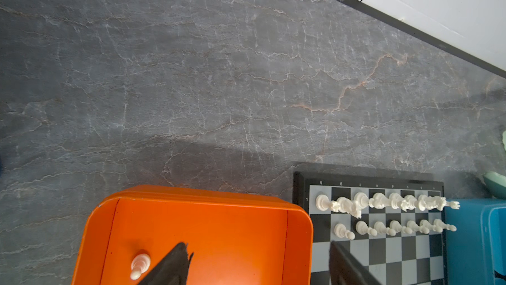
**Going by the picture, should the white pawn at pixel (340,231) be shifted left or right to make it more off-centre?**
right

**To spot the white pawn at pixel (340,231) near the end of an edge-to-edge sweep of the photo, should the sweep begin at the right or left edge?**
left

